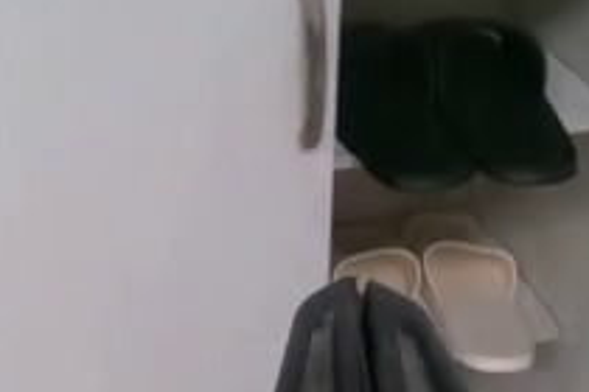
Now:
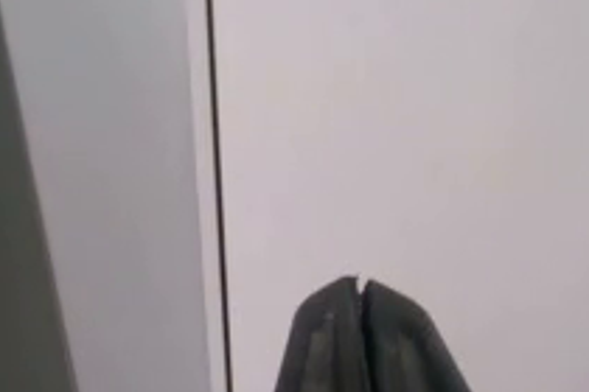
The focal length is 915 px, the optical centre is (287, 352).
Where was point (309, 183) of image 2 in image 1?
out of view
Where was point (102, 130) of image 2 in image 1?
out of view
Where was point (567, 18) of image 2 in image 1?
out of view
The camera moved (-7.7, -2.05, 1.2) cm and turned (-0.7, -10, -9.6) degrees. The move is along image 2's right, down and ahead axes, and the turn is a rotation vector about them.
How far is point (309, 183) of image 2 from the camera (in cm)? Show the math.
Match in image 1: out of view, so can't triangulate
Depth by eye ≈ 48.9 cm
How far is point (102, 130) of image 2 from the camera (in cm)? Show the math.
Match in image 1: out of view, so can't triangulate
Depth by eye ≈ 77.2 cm
